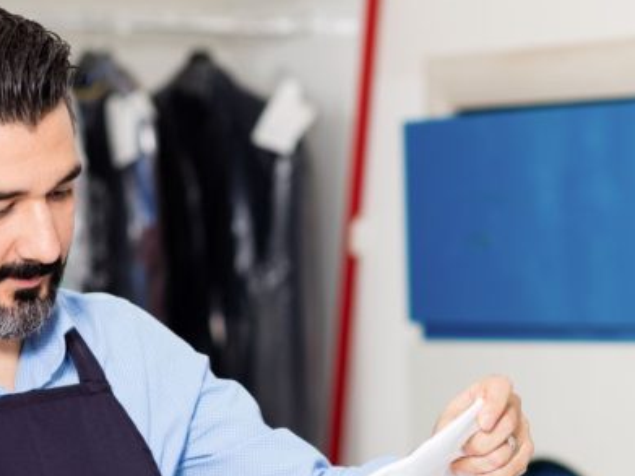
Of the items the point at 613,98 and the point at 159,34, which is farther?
the point at 159,34

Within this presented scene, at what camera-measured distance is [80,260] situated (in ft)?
17.1

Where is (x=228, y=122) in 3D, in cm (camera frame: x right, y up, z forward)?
(-21, 27, 547)

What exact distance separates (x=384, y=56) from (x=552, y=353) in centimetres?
117

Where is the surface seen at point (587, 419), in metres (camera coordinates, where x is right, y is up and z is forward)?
(0.53, -0.35, 4.57)

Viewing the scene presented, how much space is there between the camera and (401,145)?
537cm

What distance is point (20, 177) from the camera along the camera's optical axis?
222 centimetres

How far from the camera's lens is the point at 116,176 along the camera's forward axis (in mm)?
5352

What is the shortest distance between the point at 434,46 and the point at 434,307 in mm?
644

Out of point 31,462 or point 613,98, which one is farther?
point 613,98

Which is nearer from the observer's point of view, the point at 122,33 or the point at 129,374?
the point at 129,374

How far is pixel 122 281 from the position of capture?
5.29 m

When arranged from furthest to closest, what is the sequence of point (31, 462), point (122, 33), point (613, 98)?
1. point (122, 33)
2. point (613, 98)
3. point (31, 462)

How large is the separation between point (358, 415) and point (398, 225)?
53cm

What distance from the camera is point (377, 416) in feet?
18.4

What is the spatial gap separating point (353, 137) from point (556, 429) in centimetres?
118

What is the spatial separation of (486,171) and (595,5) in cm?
40

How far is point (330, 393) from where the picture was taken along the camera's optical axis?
5705mm

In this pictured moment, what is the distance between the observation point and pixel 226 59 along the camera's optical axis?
6162 mm

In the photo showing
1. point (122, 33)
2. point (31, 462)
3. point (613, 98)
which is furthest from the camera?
point (122, 33)

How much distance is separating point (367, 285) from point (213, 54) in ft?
2.61

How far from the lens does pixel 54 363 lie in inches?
93.3

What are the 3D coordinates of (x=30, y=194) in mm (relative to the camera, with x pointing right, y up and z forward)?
(-269, 41, 2230)
